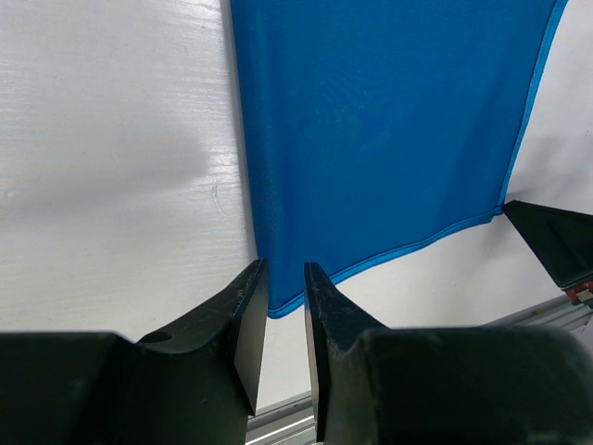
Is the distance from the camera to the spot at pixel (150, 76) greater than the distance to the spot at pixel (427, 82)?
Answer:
No
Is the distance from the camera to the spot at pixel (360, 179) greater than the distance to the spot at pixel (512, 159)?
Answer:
No
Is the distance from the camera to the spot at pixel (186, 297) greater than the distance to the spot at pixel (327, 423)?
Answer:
Yes
